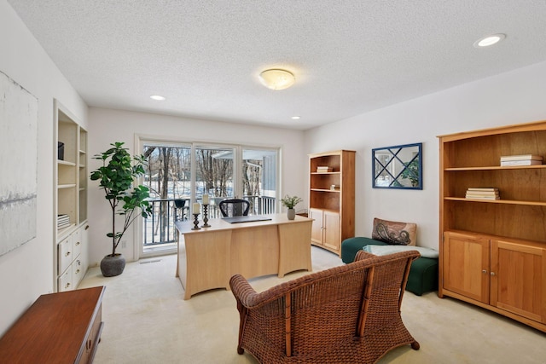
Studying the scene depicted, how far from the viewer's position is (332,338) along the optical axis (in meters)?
1.67

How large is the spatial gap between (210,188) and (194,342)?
3112 mm

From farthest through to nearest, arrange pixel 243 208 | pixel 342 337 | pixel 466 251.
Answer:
pixel 243 208 > pixel 466 251 > pixel 342 337

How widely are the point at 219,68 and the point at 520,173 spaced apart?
329 cm

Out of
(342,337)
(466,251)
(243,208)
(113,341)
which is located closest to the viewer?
(342,337)

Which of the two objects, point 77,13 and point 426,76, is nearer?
point 77,13

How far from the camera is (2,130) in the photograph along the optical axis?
1.43m

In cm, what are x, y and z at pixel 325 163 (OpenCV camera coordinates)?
(110, -39, 521)

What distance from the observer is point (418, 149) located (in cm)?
347

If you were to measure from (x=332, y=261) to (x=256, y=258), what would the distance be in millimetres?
1495

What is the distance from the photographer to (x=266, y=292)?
1.45 metres

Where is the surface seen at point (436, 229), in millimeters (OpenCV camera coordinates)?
(2159, 631, 3283)

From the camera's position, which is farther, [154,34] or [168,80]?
[168,80]

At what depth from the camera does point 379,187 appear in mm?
4059

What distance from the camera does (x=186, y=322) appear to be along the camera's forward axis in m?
2.39

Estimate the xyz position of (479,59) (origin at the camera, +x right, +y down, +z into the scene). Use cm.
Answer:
(197, -117, 237)

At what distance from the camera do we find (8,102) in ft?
4.91

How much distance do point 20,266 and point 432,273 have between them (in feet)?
12.7

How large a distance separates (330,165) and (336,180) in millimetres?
326

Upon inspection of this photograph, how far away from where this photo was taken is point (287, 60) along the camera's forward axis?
7.86 feet

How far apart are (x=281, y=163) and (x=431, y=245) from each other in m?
3.23

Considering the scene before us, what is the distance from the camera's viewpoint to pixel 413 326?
2314 mm

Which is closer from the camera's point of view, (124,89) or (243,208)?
(124,89)
